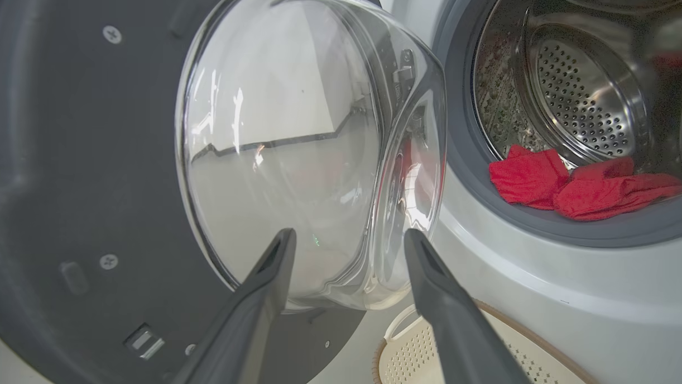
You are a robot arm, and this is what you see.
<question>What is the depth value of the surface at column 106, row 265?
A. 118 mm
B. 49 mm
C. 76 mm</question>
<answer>A</answer>
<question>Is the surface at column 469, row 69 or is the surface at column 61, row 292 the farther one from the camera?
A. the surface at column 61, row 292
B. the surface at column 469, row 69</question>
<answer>B</answer>
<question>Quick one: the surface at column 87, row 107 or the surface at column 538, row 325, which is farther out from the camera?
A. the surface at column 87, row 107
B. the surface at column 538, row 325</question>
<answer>B</answer>
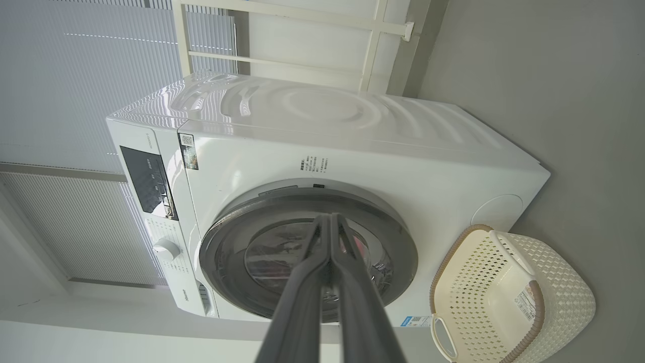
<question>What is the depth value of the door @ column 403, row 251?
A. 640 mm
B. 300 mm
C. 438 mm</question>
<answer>C</answer>
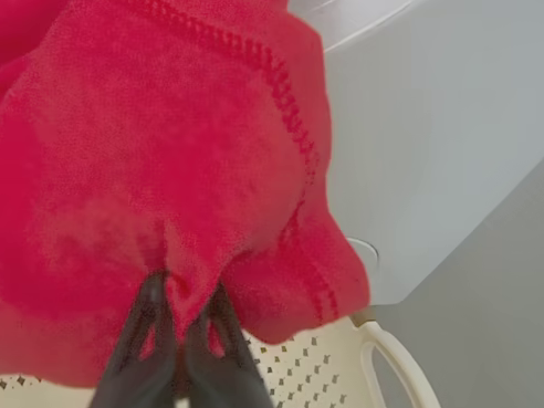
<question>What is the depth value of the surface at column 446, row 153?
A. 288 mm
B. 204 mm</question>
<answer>A</answer>
